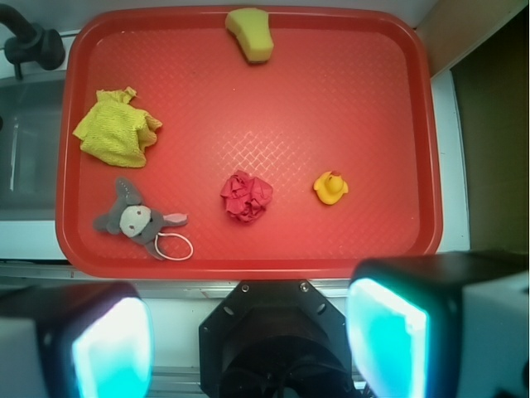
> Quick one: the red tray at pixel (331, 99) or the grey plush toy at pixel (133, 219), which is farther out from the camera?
the red tray
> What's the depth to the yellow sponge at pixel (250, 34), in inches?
11.1 in
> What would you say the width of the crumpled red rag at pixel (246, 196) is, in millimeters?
47 mm
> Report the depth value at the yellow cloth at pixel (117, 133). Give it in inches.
10.1 in
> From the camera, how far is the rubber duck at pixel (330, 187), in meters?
0.286 m
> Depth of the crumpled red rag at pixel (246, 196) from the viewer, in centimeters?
25.8 cm
